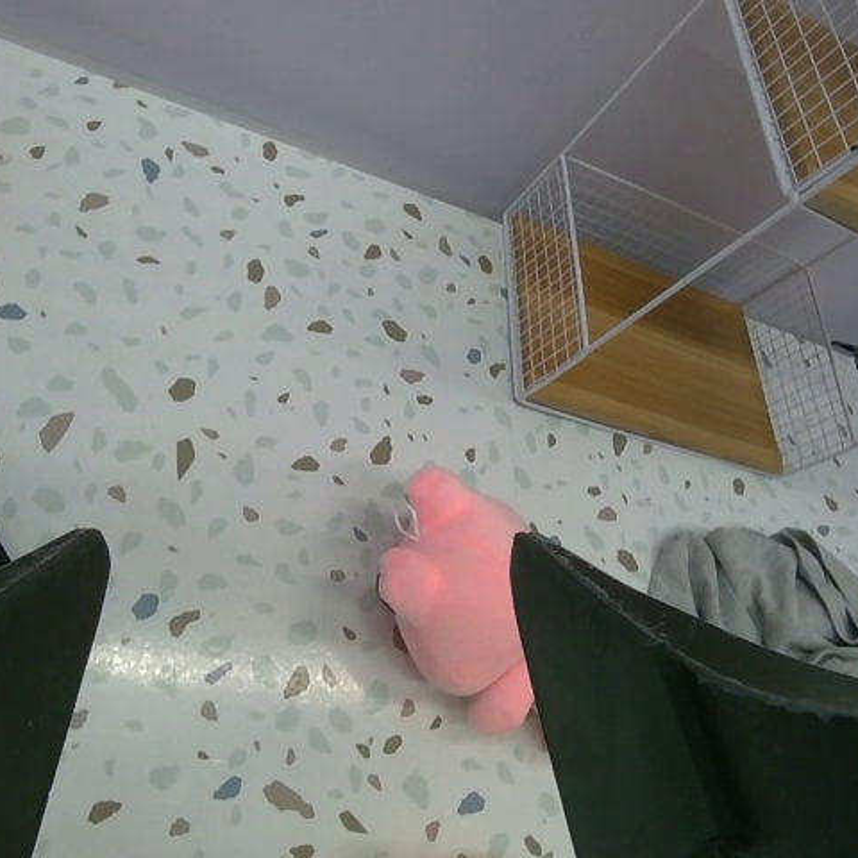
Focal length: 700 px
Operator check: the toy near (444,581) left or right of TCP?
Right.
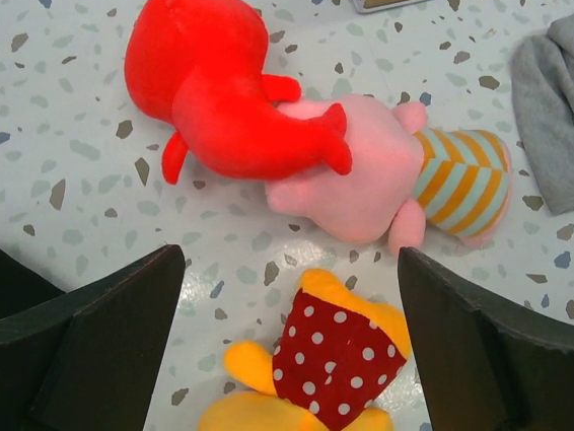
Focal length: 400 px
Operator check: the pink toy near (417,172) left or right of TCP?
Right.
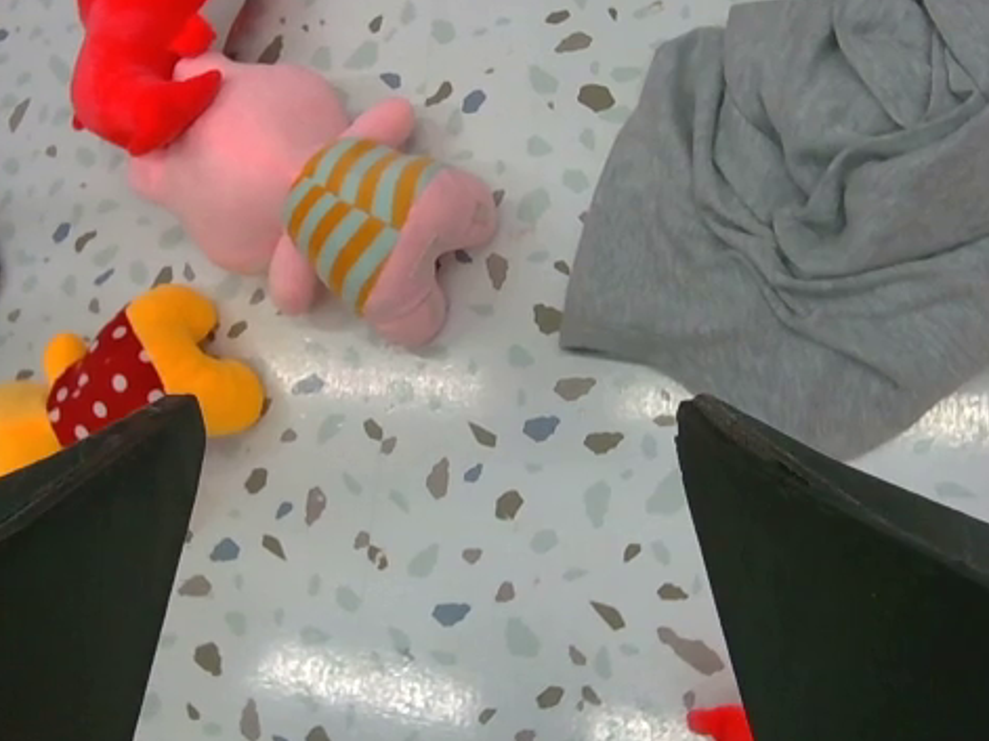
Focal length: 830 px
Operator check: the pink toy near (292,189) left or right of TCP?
Left.
